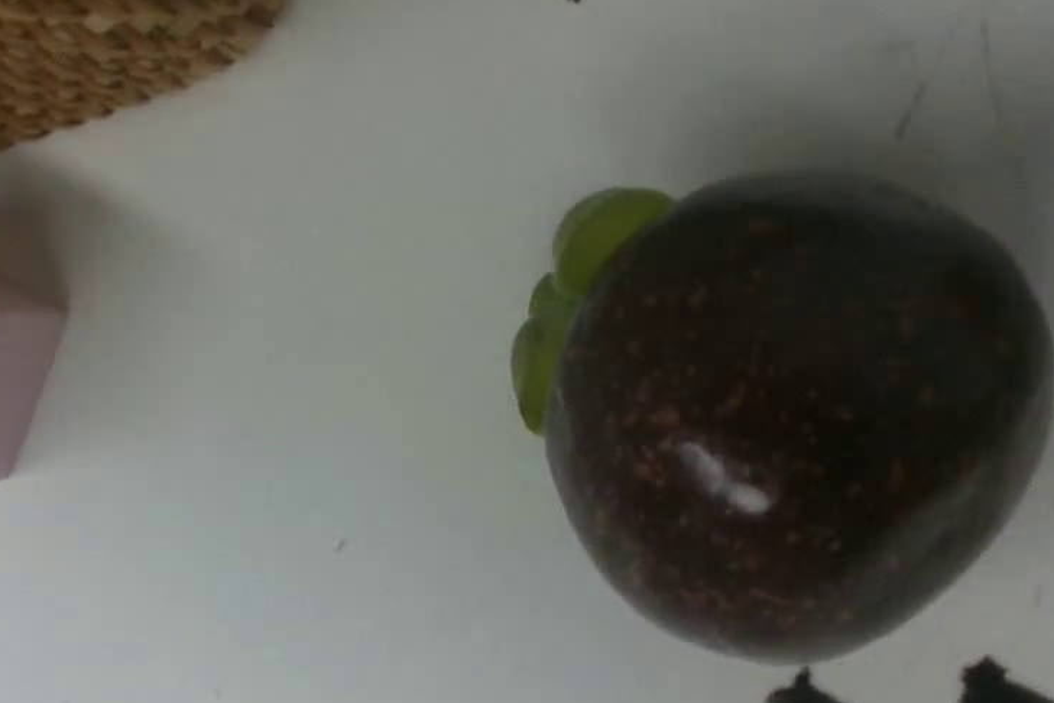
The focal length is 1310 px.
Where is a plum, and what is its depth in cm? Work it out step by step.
Pixel: (782, 356)
Edges: (546, 441), (1048, 394)
Apparent size = √((1048 - 546)² + (441 - 394)²) = 504 px
Real size ≈ 6.0 cm
Distance from the camera = focal length × real size / apparent size = 1310 × 6.0 / 504 = 15.6 cm
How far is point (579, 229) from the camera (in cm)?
20.4
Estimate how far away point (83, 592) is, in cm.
25.3
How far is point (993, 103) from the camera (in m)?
0.197
